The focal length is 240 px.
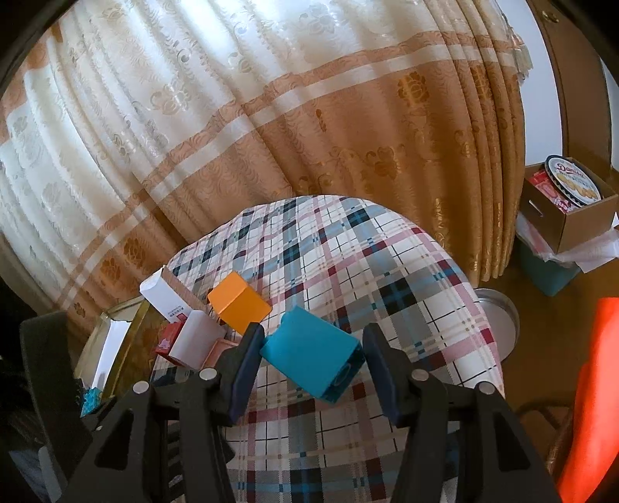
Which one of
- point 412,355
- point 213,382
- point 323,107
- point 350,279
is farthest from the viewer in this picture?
point 323,107

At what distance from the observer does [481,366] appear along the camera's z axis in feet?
0.311

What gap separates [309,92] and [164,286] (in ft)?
1.411

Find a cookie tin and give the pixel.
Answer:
(572, 181)

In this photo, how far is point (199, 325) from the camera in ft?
0.628

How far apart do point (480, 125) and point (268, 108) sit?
1.420 feet

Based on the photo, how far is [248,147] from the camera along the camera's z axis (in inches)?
13.97

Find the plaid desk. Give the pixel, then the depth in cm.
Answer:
(406, 293), 15.2 cm

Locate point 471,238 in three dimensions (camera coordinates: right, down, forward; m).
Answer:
(0.426, -0.075, 0.531)

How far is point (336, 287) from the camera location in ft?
0.625

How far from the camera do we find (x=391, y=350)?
91 mm

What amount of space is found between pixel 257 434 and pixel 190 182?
440mm

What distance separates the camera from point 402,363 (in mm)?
82

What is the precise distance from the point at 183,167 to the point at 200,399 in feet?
1.472

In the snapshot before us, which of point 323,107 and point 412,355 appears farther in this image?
point 323,107

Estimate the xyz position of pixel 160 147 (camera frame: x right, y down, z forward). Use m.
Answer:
(-0.298, -0.232, 0.354)

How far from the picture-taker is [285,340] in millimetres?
104

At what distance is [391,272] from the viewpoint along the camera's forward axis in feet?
0.563

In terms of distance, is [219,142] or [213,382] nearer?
[213,382]
